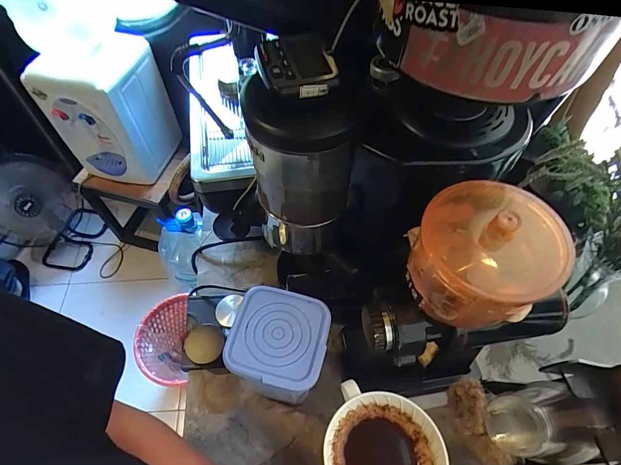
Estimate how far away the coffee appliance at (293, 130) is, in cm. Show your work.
Endpoints: (283, 35), (323, 251)
Real size ≈ 23.5 cm
Size in pixels = √((323 - 283)² + (251 - 35)²) = 220 px
Focal length ≈ 350 px
Distance from the camera = focal length · real size / size in pixels = 350 · 23.5 / 220 = 37.4 cm
